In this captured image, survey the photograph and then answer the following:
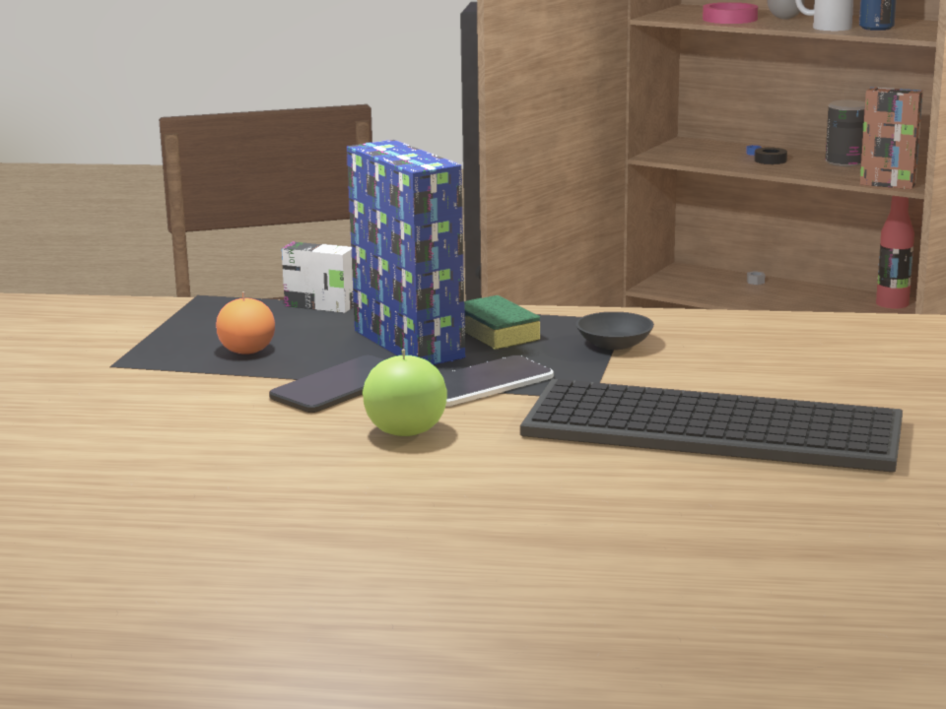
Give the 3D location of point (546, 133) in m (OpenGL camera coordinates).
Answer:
(0.129, 0.388, -2.914)

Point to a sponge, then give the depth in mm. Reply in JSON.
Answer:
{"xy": [500, 322], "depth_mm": 1863}

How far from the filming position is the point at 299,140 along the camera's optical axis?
331.9 centimetres

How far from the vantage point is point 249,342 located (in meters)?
1.837

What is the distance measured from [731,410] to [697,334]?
279 mm

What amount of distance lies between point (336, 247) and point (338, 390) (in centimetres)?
31.3

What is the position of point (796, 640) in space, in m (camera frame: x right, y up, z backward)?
(0.244, -0.215, -1.250)

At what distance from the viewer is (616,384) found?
1710 mm

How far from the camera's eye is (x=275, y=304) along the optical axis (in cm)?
203.0

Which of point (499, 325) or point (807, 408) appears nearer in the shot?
point (807, 408)

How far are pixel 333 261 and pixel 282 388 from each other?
28.2 cm

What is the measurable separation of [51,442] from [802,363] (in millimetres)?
797

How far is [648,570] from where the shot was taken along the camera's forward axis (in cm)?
136.0

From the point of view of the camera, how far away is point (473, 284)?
4.067 meters

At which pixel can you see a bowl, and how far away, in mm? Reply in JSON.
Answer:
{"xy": [615, 329], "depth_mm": 1901}

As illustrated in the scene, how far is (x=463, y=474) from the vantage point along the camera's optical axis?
154.8cm

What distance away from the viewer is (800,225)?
3219 mm

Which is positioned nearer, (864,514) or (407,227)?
(864,514)
